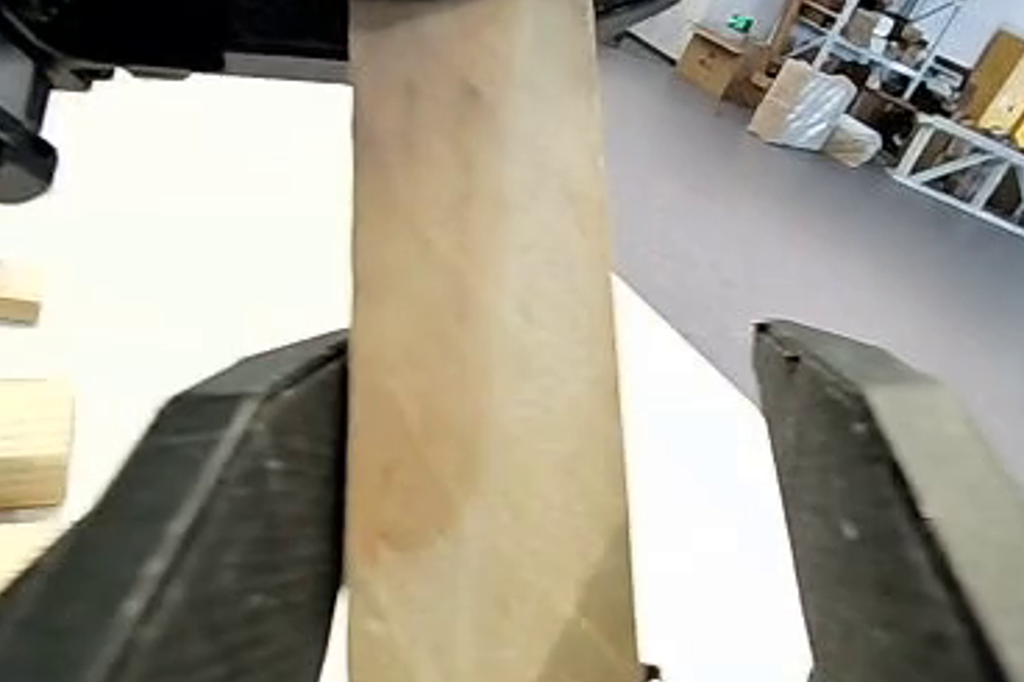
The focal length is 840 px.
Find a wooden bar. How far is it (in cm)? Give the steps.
Pixel: (474, 210)
Edges: (352, 422), (619, 408)
Size in the image = √((619 − 352)² + (422 − 408)²) = 267 px
Real size ≈ 2.7 cm
Depth = focal length × real size ÷ size in the image = 840 × 2.7 ÷ 267 = 8.5 cm
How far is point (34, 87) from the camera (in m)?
0.116
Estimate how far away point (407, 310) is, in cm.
8.6
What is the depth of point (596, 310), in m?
0.088
